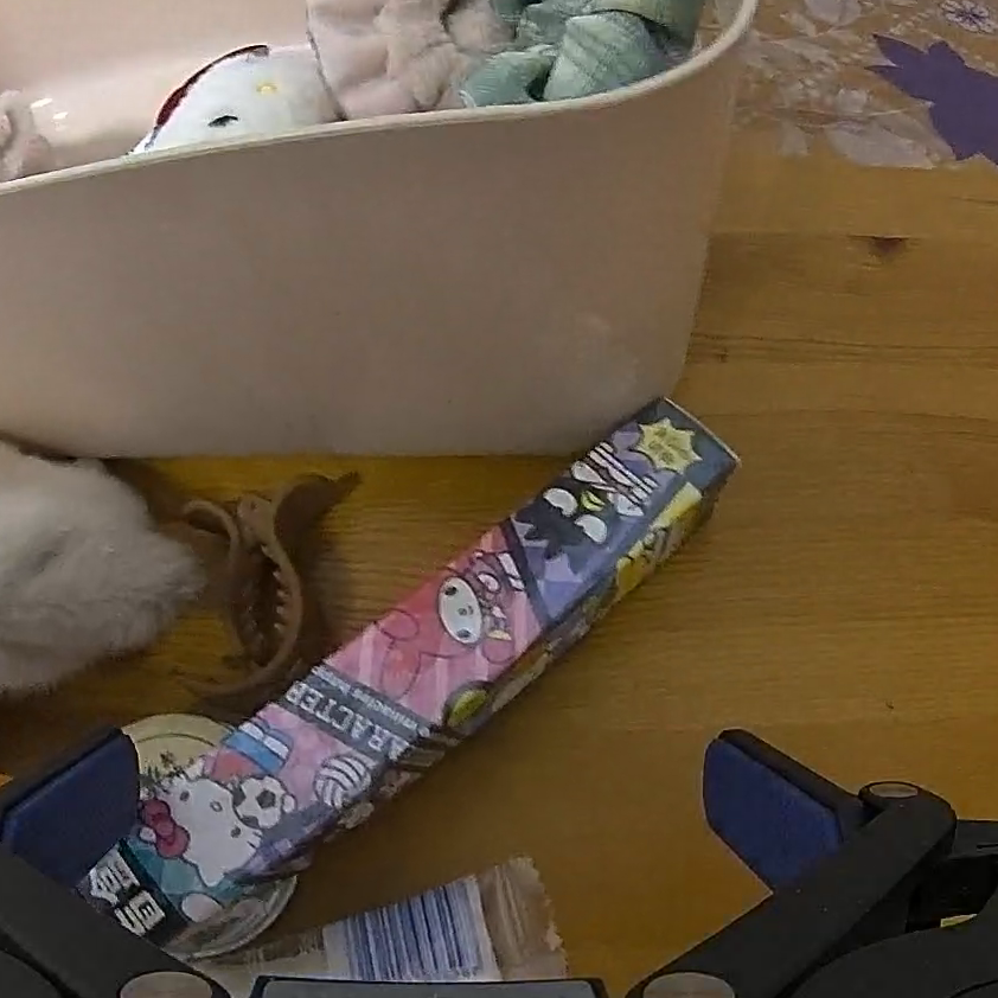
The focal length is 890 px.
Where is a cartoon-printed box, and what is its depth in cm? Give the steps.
Pixel: (376, 714)
Edge pixels: (368, 626), (463, 738)
Size in the image = √((463 − 368)² + (738 − 626)²) = 147 px
True size ≈ 2.8 cm
Depth = focal length × true size ÷ size in the image = 890 × 2.8 ÷ 147 = 17.0 cm
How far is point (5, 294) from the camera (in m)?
0.151
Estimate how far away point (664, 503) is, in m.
0.182
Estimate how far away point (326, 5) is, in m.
0.215
